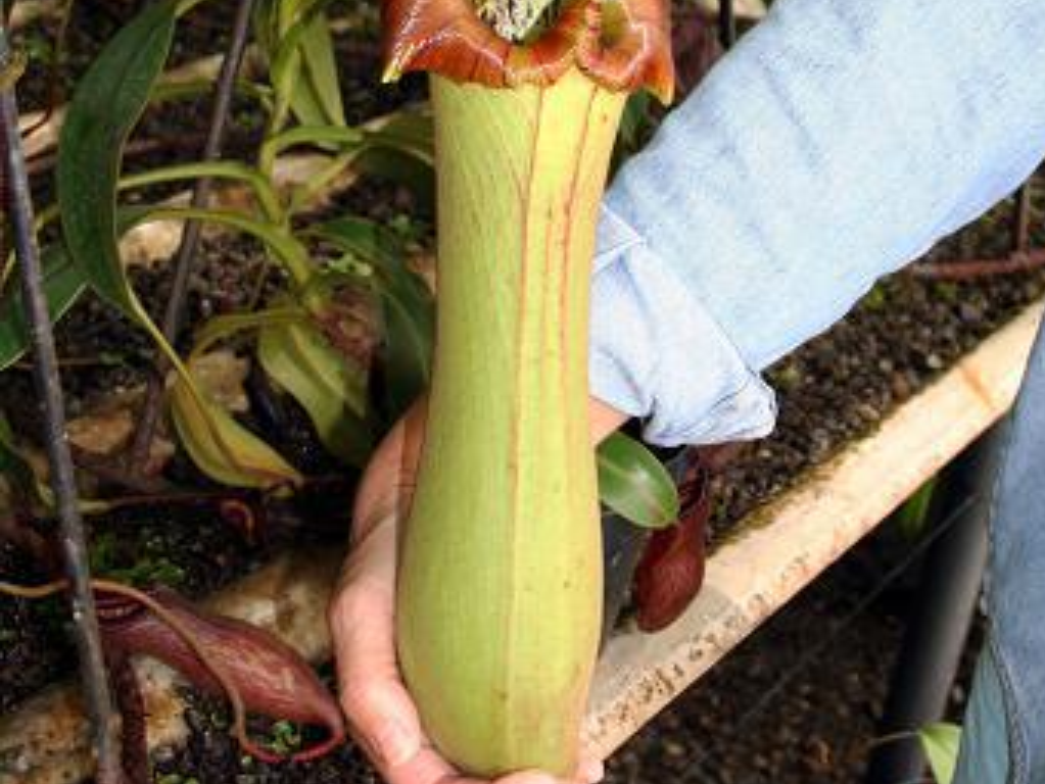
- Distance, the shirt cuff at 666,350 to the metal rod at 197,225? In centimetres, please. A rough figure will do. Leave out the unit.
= 28
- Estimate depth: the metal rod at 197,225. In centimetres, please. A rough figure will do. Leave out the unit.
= 131
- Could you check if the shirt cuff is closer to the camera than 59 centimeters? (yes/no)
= no
